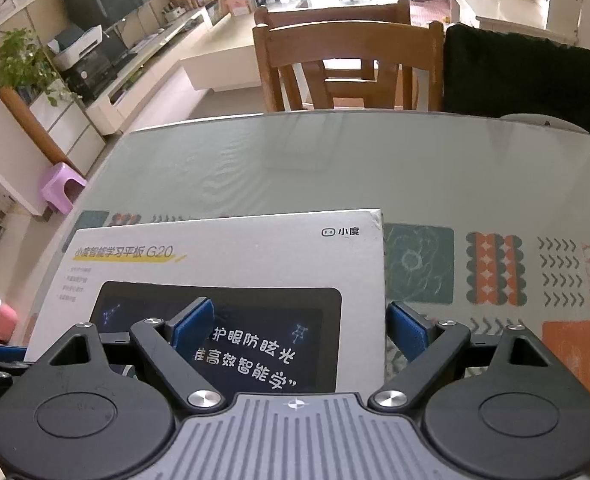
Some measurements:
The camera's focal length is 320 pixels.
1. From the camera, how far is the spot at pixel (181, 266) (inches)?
6.0in
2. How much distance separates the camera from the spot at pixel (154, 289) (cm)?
15.1cm
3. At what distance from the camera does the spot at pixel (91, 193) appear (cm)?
58.4cm
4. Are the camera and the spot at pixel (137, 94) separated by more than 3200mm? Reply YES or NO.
NO
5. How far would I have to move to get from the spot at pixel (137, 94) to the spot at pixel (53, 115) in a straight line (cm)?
80.4cm
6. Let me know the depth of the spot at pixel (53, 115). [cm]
165.8cm
